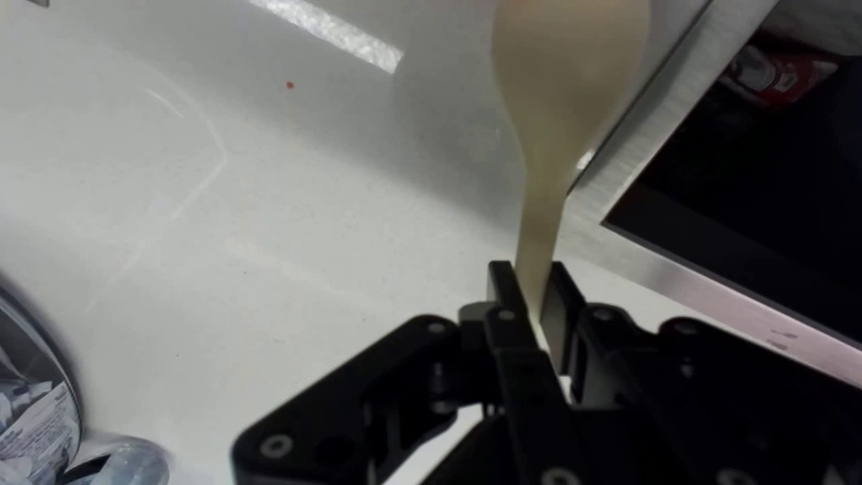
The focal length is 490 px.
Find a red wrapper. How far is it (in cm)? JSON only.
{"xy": [778, 78], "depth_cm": 40.6}
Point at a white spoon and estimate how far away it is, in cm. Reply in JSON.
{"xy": [568, 73], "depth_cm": 15.2}
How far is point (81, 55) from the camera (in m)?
0.168
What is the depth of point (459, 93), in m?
0.169
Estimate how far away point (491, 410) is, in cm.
10.9
